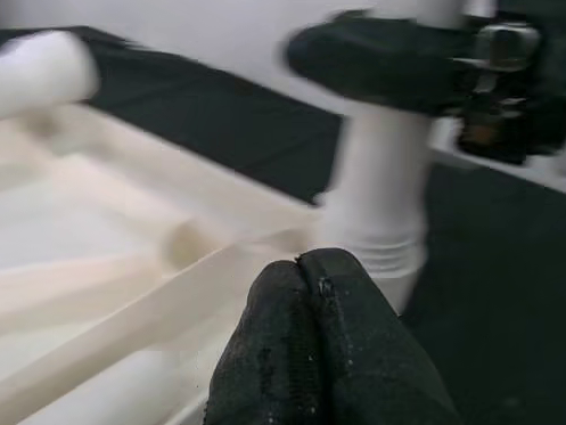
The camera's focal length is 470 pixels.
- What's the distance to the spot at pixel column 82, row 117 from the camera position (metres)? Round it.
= 0.34
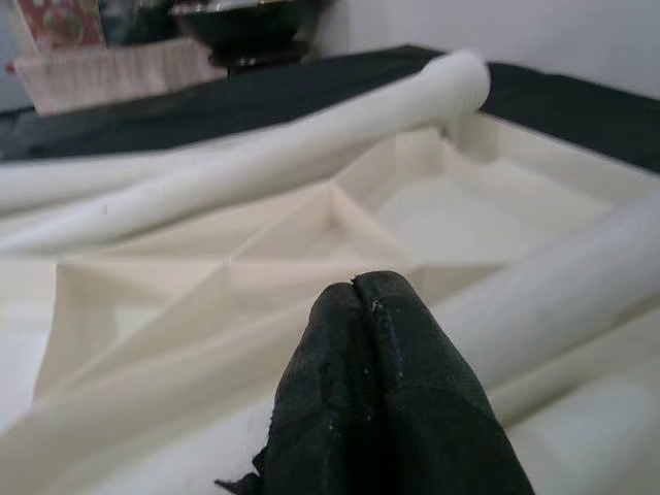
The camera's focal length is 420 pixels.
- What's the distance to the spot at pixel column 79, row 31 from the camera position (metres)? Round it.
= 1.02
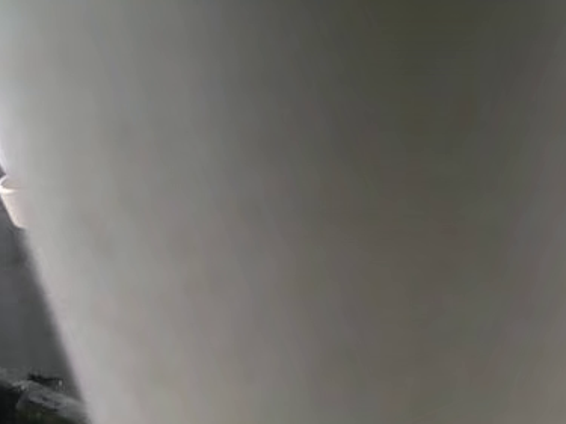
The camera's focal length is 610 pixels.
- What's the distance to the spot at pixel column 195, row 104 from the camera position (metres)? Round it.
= 0.04
